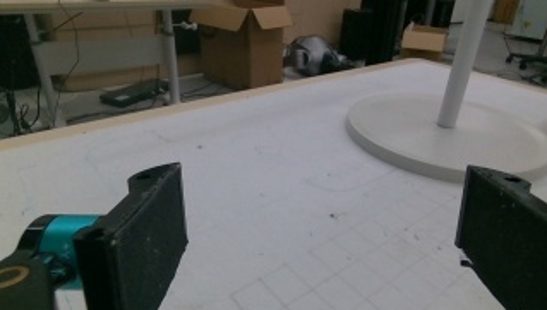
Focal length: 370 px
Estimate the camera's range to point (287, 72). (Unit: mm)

I'd say 2629 mm.

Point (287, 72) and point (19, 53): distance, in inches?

It's about 65.4 in.

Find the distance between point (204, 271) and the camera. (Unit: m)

The camera is 0.220 m from point (204, 271).

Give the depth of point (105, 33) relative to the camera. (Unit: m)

That's 2.132 m.

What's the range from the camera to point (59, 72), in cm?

Close to 169.6 cm.

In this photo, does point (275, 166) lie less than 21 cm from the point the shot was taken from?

no

